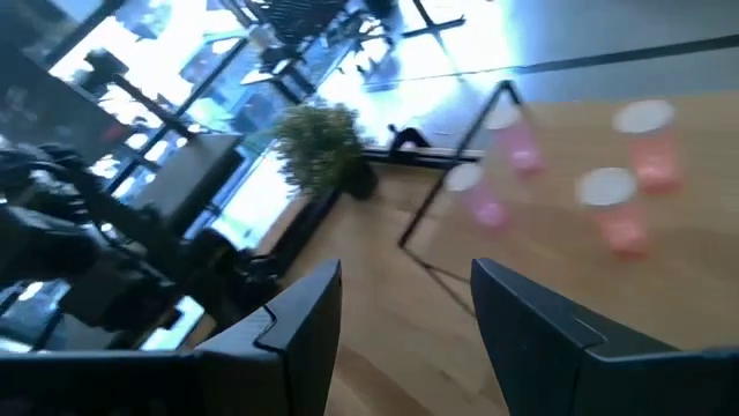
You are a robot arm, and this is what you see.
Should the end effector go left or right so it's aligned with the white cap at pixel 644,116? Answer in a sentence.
To center on the white cap at pixel 644,116, the arm must translate right.
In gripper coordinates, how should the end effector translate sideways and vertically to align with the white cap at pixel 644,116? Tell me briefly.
Shift 0.148 meters to the right and 0.030 meters up.
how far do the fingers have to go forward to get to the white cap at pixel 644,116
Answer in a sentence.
The approach depth from the fingertips to the white cap at pixel 644,116 is about 0.130 meters.
